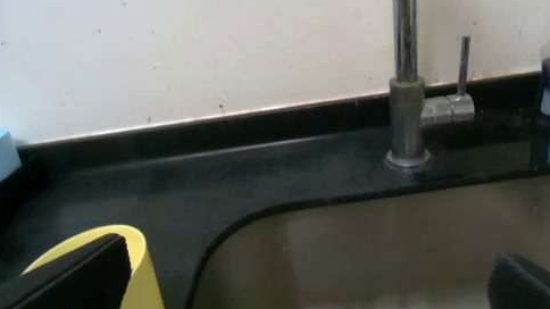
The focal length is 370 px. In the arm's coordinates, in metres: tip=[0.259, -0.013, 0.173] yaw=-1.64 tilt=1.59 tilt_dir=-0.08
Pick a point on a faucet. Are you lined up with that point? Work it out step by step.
Faucet: pixel (417, 113)
Where the gripper would land if it went straight down: below the picture
Gap right in the picture ≈ 0.097 m
Gap up in the picture ≈ 0.298 m
Picture right, in the arm's axes = (cos(yaw), sin(yaw)) = (cos(-1.64), sin(-1.64)) = (-0.069, -0.998)
Picture up, in the arm's axes = (-sin(yaw), cos(yaw)) = (0.998, -0.069)
Move = gap right · picture right + gap up · picture up = 0.097 · (-0.069, -0.998) + 0.298 · (0.998, -0.069) = (0.291, -0.117) m
Target = tip + move = (0.259, -0.013) + (0.291, -0.117) = (0.550, -0.130) m
Length of the move = √(0.291² + (-0.117)²) = 0.314 m
Lined up (within 0.02 m)? 0.314 ≥ 0.02, so no
